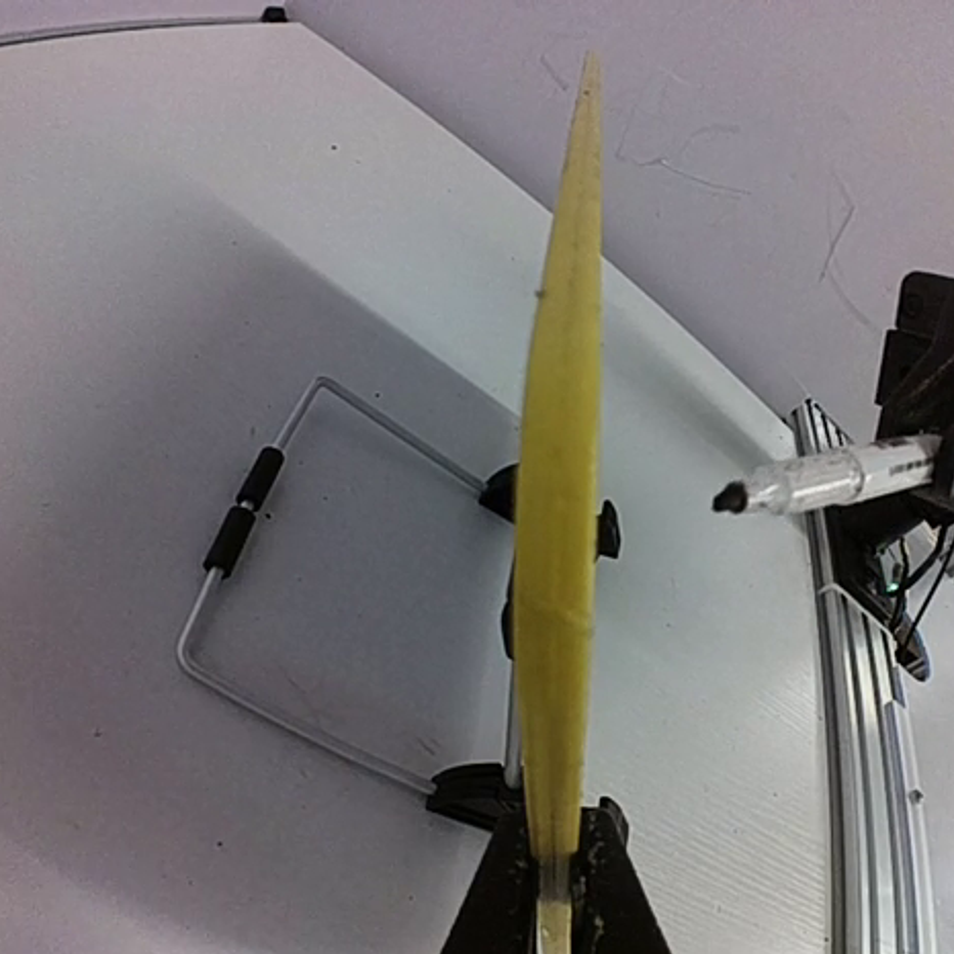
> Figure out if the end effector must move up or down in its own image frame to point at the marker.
up
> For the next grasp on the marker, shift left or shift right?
right
